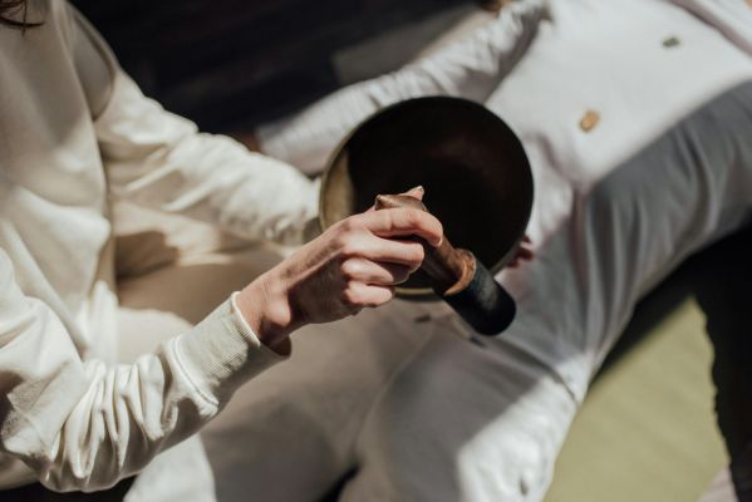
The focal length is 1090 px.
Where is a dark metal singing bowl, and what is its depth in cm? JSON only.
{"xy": [445, 170], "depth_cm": 119.0}
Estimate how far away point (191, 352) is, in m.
0.978
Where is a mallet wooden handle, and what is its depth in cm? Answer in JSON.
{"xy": [461, 279], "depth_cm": 98.7}
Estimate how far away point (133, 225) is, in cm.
128.0
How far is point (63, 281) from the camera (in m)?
1.096
